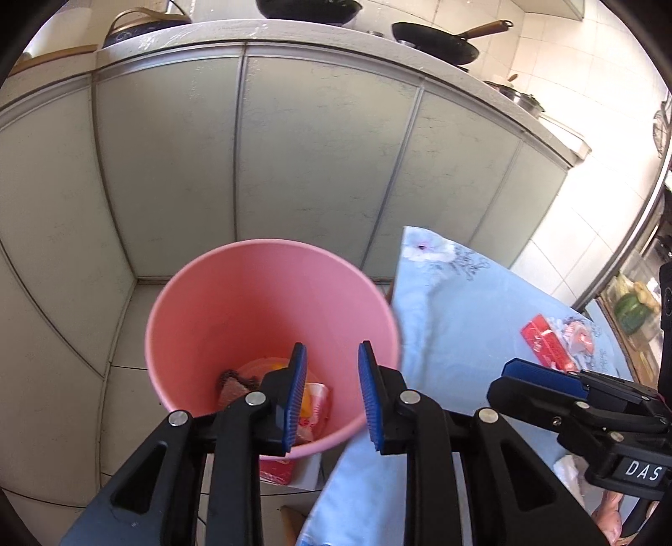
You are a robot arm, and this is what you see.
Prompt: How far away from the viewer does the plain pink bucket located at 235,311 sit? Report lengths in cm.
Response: The scene depth at the plain pink bucket located at 235,311 is 31.1 centimetres.

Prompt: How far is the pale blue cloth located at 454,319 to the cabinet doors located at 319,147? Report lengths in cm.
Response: The 3D distance between the pale blue cloth located at 454,319 and the cabinet doors located at 319,147 comes to 46.8 centimetres.

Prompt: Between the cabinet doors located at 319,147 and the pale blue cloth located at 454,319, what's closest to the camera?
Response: Of the cabinet doors located at 319,147 and the pale blue cloth located at 454,319, the shallower in depth is the pale blue cloth.

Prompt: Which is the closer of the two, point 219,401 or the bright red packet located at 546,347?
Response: Checking point 219,401 against the bright red packet located at 546,347, the one with less depth is the bright red packet located at 546,347.

